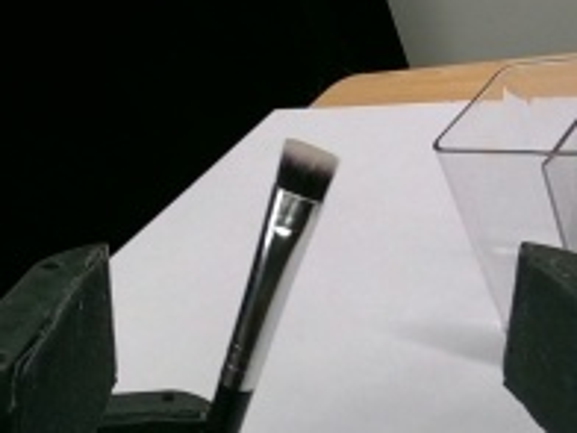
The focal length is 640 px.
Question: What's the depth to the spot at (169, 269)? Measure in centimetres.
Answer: Around 47.0 centimetres.

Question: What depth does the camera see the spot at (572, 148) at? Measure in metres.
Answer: Around 0.225 metres.

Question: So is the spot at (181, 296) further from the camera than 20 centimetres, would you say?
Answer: Yes.

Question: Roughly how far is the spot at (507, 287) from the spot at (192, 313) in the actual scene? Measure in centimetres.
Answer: Around 21.1 centimetres.

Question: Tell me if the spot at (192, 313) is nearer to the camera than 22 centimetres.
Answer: No.

